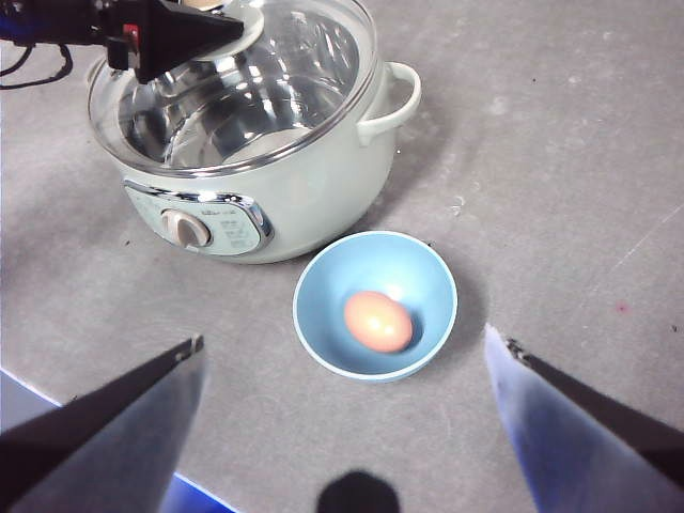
Q: is the plate at 322,322 on the right or left of the robot hand in this shot? Return JSON.
A: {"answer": "left"}
Q: Image-space vertical direction needed to move the plate at 322,322 onto the lid: up or down? Return JSON.
A: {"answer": "up"}
Q: Say left or right: where is the gripper relative to the steamer in the picture? Return JSON.
A: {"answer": "right"}
Q: Quick check: if the gripper pushes 10 cm straight ahead, do the fingertips go beyond the egg? Return JSON.
A: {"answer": false}
Q: The lid doesn't move. Which direction in the frame, up or down, does the steamer have to travel to reach it? Return JSON.
A: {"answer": "up"}
Q: Does the gripper move away from the lid when it travels right? Return JSON.
A: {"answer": true}
Q: to avoid bumping into the egg, should the gripper go left or right? Return JSON.
A: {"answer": "left"}
